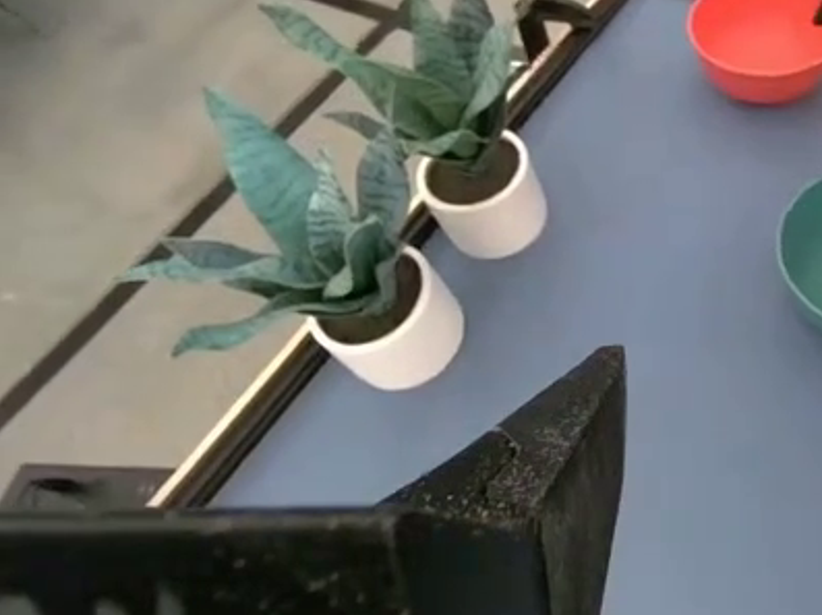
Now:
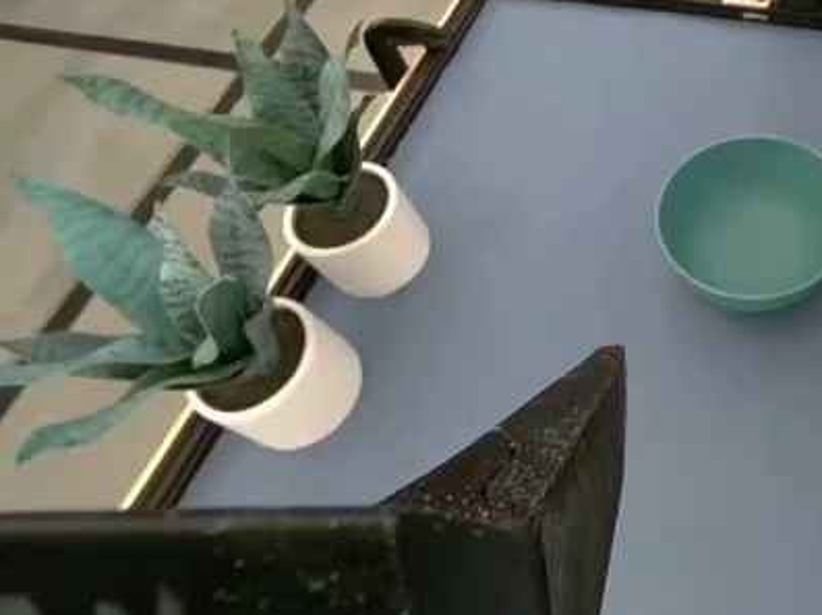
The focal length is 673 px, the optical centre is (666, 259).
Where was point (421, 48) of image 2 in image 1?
[566, 26]
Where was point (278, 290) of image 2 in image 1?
[401, 236]
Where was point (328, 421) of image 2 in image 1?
[426, 369]
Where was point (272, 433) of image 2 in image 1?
[375, 371]
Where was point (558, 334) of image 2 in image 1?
[657, 329]
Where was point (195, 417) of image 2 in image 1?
[308, 342]
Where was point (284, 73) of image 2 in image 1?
[450, 31]
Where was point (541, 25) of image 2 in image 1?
[686, 21]
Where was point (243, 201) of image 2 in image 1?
[397, 148]
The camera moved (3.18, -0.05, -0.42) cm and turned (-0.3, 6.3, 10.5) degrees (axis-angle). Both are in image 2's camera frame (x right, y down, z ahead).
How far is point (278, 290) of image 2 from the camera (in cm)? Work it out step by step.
Match in image 1: (401, 236)
Lens distortion: small
Corrected for the turn = (401, 236) rotated by (0.3, -6.3, -10.5) degrees = (312, 289)
Shift in x = 312 - 278 = 34 px
Pixels from centre = 312 - 666 = -354 px
Depth = (focal length * move right - pixels from centre * move ahead) / shift = (673 * 3.18 - (-354) * (-0.42)) / 34 = (2140.14 - 148.68) / 34 = 1991.46 / 34 = 58.6 cm
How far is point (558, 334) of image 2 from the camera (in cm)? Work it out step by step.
Match in image 1: (657, 329)
Lens distortion: small
Corrected for the turn = (657, 329) rotated by (0.3, -6.3, -10.5) degrees = (596, 333)
Shift in x = 596 - 558 = 38 px
Pixels from centre = 596 - 666 = -70 px
Depth = (focal length * move right - pixels from centre * move ahead) / shift = (673 * 3.18 - (-70) * (-0.42)) / 38 = (2140.14 - 29.4) / 38 = 2110.74 / 38 = 55.5 cm
